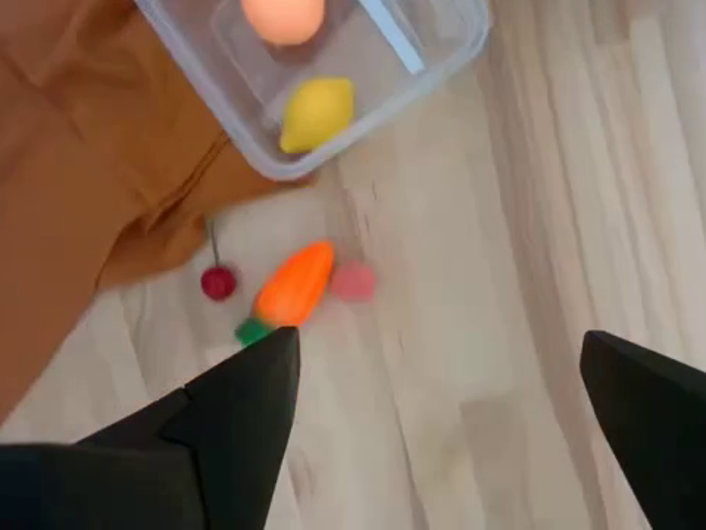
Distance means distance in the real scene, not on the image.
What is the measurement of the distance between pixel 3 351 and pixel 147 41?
0.823 feet

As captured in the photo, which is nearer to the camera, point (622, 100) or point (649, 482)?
point (649, 482)

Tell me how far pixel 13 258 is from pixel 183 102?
6.68 inches

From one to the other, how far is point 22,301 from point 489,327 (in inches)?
13.67

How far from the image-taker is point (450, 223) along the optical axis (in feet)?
1.159

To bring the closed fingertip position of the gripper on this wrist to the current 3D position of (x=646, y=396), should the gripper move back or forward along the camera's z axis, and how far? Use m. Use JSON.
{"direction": "back", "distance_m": 0.026}

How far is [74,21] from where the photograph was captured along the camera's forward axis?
0.335 metres

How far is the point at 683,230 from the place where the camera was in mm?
342

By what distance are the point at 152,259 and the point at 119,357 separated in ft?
0.262

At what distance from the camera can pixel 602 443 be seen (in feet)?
1.152

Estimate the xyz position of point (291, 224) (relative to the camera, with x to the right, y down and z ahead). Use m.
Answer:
(-0.045, -0.030, 0.362)

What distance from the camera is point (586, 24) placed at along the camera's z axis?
34.3 cm

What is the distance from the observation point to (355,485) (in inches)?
14.35

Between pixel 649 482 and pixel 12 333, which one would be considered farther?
pixel 12 333

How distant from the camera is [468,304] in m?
0.354

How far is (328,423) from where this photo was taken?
0.364m

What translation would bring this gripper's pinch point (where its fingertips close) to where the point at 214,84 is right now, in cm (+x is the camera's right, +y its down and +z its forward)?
(-10.2, -12.7, 18.7)

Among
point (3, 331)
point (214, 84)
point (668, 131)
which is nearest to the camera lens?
point (214, 84)

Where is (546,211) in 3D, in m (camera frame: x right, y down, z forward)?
(0.145, -0.040, 0.348)

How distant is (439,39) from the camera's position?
35.0 centimetres

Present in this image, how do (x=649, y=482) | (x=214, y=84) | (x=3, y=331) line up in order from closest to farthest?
(x=649, y=482)
(x=214, y=84)
(x=3, y=331)

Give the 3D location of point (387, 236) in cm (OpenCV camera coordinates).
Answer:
(2.6, -2.1, 35.7)

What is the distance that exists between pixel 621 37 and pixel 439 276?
22.4 cm

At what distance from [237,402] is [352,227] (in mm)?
290

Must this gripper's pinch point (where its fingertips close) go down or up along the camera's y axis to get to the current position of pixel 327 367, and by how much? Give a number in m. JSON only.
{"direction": "down", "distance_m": 0.058}

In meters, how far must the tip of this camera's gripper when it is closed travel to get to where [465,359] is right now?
0.262

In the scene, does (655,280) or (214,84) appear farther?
(655,280)
